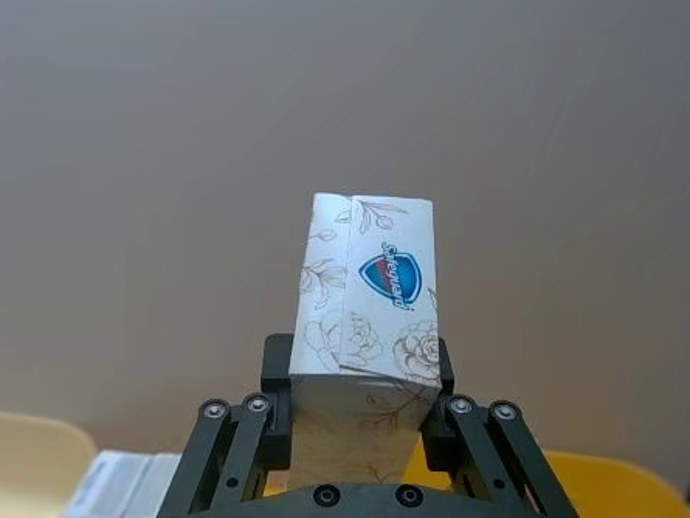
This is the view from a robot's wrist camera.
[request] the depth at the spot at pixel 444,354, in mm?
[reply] 163
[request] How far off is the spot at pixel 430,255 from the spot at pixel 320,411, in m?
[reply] 0.051
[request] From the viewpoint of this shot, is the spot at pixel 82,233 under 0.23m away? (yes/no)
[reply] no
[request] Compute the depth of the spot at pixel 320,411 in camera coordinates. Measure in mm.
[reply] 157
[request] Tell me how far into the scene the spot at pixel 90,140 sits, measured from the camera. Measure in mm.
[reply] 371
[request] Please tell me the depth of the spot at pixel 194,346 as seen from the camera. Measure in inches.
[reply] 16.5
